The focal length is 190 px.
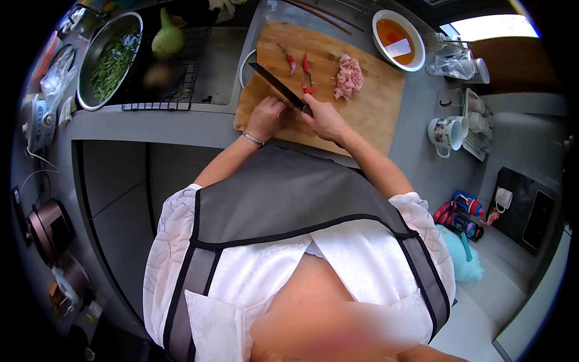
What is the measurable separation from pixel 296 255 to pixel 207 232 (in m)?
0.097

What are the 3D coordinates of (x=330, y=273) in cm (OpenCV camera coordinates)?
(3.5, 9.1, 16.7)

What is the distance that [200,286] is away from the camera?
13.7 cm

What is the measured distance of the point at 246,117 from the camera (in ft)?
1.350

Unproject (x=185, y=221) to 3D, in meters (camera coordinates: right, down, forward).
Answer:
(-0.148, 0.052, 0.214)

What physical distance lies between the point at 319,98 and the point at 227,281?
434 millimetres

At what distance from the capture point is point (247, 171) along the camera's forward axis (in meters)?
0.241

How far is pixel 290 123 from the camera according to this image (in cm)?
44.1

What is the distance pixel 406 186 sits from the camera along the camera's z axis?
0.305 m

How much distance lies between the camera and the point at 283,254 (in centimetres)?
15.8

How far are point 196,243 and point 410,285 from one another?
0.225 metres

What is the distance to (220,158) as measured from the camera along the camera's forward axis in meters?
0.342

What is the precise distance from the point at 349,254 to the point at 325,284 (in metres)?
0.039

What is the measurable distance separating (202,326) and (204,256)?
71 millimetres

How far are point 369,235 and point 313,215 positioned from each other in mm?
69

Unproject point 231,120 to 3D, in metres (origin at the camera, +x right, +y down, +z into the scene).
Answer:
(-0.154, -0.149, 0.412)

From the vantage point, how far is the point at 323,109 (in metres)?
0.337

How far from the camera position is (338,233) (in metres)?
0.189
